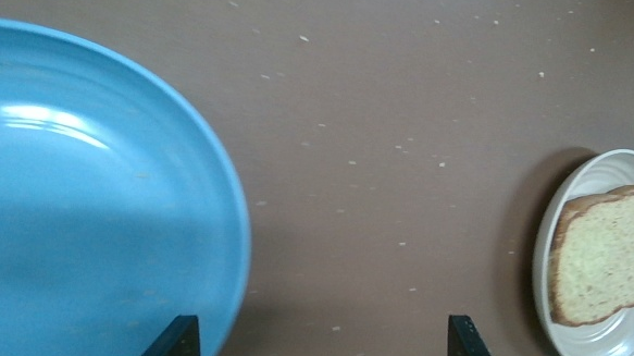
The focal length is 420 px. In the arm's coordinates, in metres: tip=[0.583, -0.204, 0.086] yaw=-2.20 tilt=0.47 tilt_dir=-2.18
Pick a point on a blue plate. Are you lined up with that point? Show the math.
Blue plate: pixel (97, 226)
Going straight down, the gripper lands at: (263, 261)
Offset right in the picture ≈ -0.082 m
Offset up in the picture ≈ 0.032 m
Picture right, in the arm's axes = (cos(yaw), sin(yaw)) = (cos(-2.20), sin(-2.20)) = (-0.589, -0.808)
Picture up, in the arm's axes = (-sin(yaw), cos(yaw)) = (0.808, -0.589)
Move = offset right × picture right + offset up × picture up = -0.082 × (-0.589, -0.808) + 0.032 × (0.808, -0.589) = (0.074, 0.047) m
New position = tip + move = (0.583, -0.204) + (0.074, 0.047) = (0.657, -0.157) m
Length of the move = √(0.074² + 0.047²) = 0.088 m
Lined up (within 0.02 m)? 0.088 ≥ 0.02, so no
